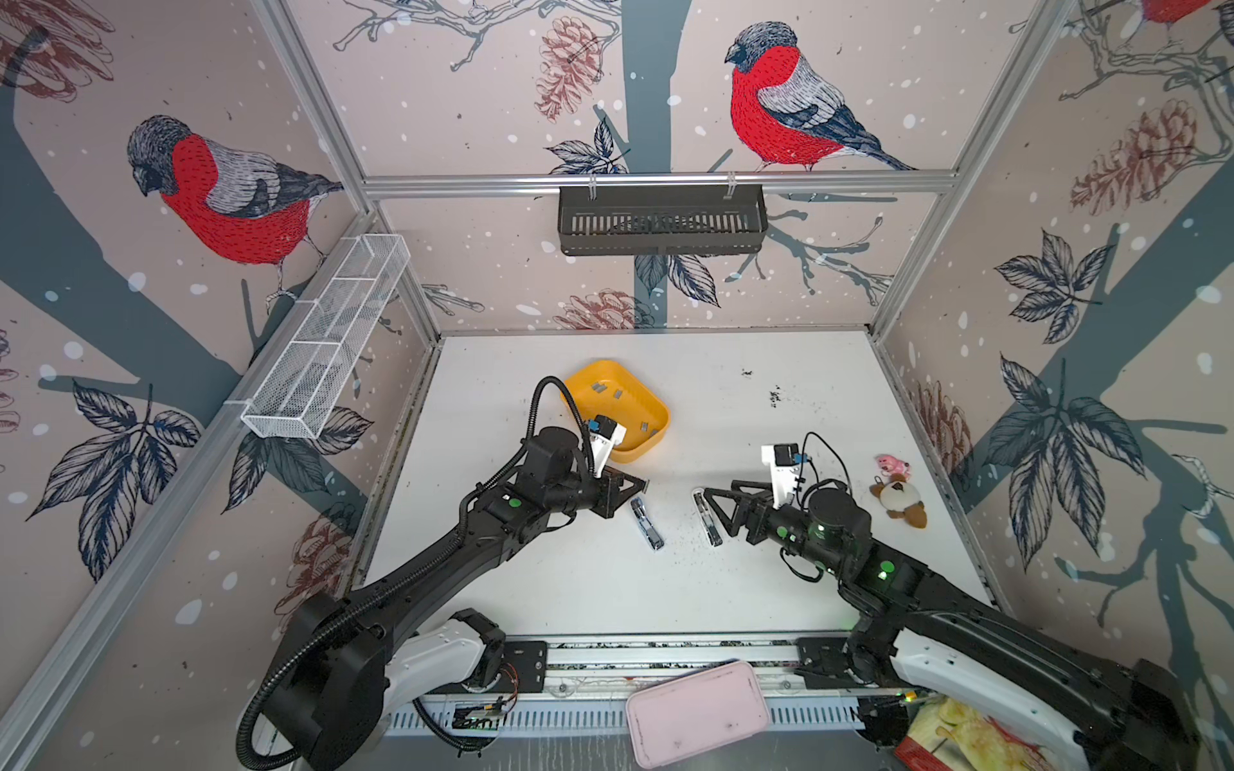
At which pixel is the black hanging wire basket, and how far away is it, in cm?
(632, 221), 107.4 cm
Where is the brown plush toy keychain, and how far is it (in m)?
(891, 489), 0.916 m
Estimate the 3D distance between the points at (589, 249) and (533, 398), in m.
0.407
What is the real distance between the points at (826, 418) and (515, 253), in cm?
81.1
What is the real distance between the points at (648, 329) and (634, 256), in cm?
23.0
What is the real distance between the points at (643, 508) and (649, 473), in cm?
10.3
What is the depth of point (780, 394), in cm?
110.9
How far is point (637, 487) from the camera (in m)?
0.774
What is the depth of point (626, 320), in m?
1.259
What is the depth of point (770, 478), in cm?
67.5
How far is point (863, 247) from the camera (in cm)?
108.8
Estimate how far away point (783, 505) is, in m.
0.676
